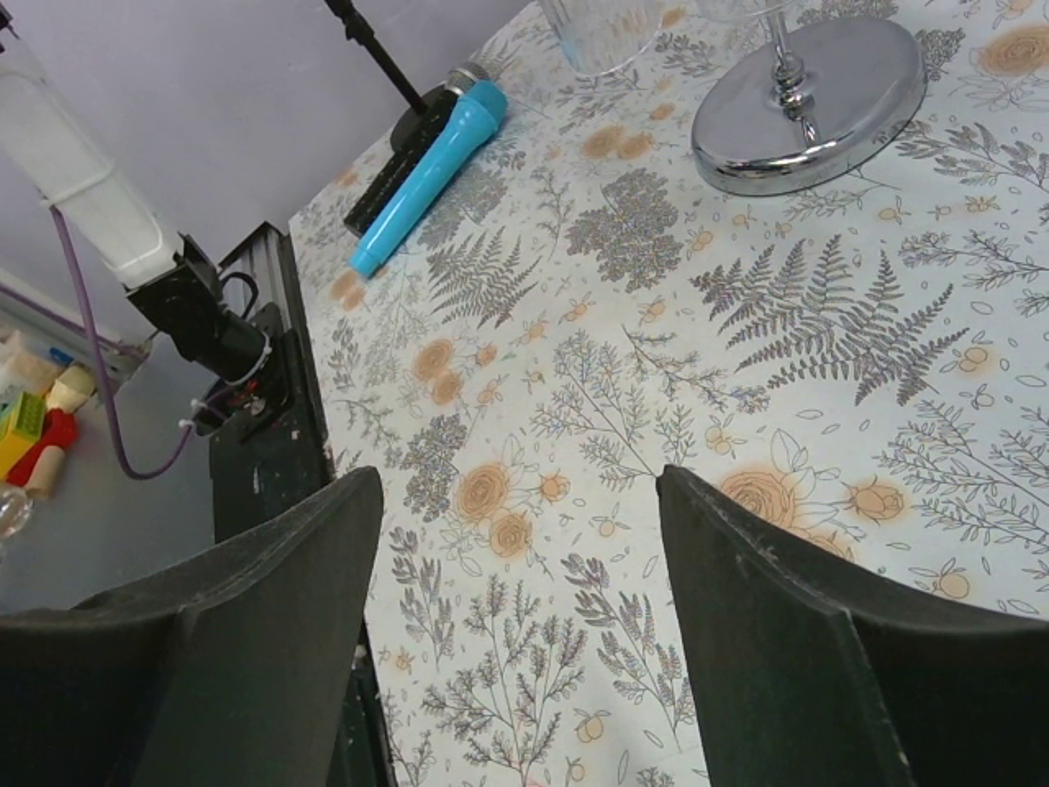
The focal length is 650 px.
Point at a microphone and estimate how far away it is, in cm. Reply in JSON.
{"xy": [479, 113], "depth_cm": 63.7}
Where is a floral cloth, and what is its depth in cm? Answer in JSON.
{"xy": [592, 320], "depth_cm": 44.3}
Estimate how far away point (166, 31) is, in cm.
72.2
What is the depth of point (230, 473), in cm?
60.3
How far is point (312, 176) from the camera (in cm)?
87.4
